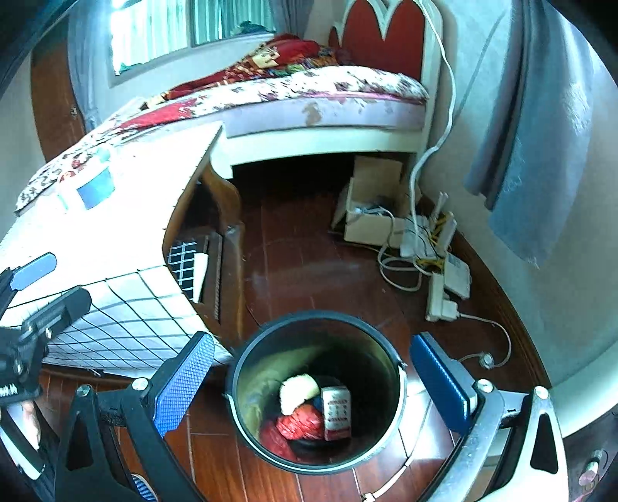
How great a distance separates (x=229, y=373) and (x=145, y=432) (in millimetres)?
273

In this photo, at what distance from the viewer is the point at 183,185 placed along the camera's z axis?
0.245m

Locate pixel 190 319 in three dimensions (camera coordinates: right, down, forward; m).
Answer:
(-0.134, 0.059, 0.236)

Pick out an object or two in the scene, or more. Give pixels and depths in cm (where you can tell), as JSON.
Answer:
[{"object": "black round trash bin", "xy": [247, 371], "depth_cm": 32.9}, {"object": "cardboard box", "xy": [371, 201], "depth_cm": 92.8}, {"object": "grey curtain", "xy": [537, 131]}, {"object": "milk carton", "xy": [337, 413], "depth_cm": 38.5}, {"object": "yellow cloth", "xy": [296, 390], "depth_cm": 44.8}]

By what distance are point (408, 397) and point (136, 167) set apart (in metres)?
0.777

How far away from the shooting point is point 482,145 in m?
0.376

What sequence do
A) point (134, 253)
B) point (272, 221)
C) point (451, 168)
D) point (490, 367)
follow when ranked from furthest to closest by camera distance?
1. point (272, 221)
2. point (451, 168)
3. point (490, 367)
4. point (134, 253)

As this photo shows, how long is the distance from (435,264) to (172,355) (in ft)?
2.366

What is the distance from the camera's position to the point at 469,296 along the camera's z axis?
61.9 centimetres

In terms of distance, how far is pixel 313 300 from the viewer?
0.655 meters

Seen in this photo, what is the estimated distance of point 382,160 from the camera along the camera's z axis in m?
0.826

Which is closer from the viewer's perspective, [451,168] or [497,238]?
[497,238]

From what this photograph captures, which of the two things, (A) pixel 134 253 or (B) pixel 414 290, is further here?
(B) pixel 414 290

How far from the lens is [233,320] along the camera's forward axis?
0.518 metres

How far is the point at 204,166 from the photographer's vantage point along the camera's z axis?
1.096ft

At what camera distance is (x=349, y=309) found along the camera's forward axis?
633mm

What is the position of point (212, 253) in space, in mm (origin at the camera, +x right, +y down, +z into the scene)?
(-293, -39, 667)

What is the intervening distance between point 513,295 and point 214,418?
0.867m
